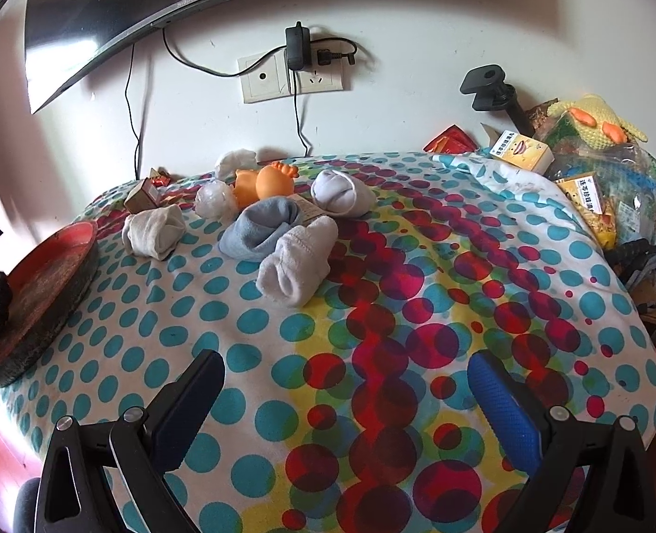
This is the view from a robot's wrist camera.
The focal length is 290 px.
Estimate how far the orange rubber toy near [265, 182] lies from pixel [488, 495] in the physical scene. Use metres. 0.339 metres
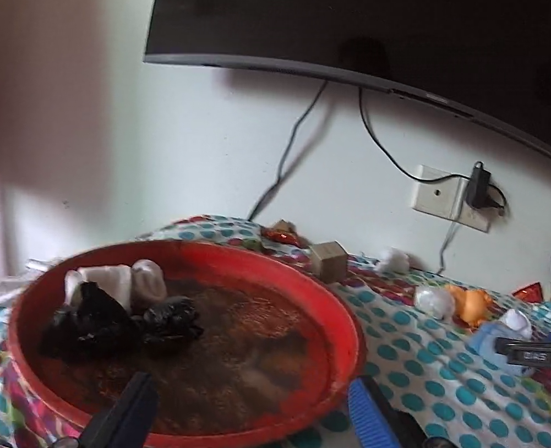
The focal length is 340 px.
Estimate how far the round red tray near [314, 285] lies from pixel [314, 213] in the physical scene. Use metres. 0.271 metres
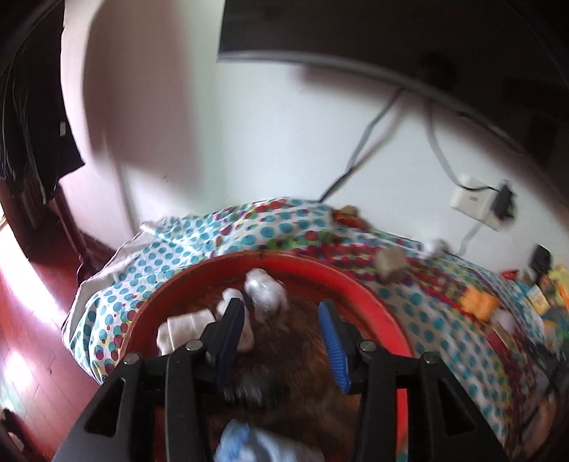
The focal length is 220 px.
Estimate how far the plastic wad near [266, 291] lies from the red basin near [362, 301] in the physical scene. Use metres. 0.135 metres
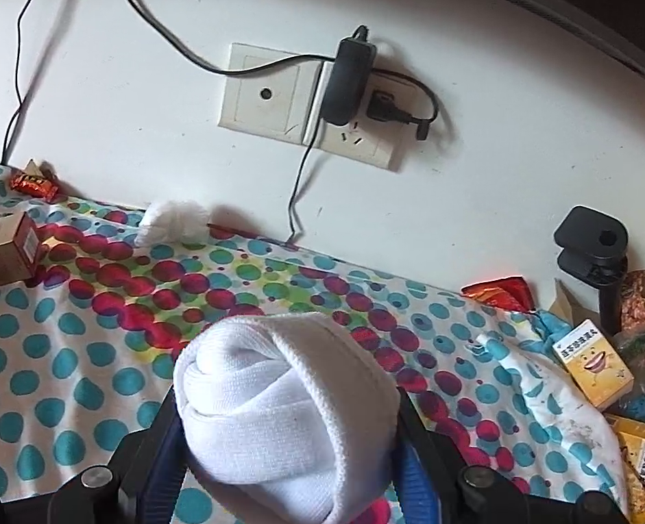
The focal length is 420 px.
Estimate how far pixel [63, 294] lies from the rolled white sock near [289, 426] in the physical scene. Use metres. 0.311 metres
